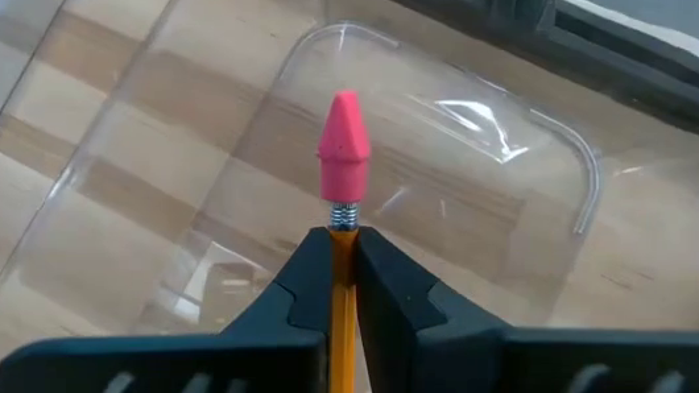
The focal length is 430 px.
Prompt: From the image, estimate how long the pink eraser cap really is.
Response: approximately 2.5 centimeters

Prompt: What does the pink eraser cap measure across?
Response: approximately 1.2 centimeters

